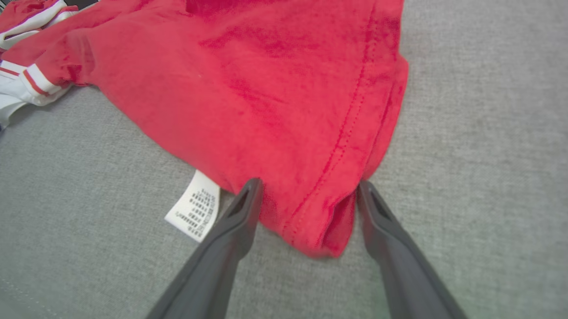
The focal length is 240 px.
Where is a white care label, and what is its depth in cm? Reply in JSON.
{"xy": [192, 215], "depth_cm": 11.4}
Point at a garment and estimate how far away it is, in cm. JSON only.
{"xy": [257, 83], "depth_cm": 13.7}
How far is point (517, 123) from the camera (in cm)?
10.1
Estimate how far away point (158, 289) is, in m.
0.106
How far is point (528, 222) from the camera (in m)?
0.083
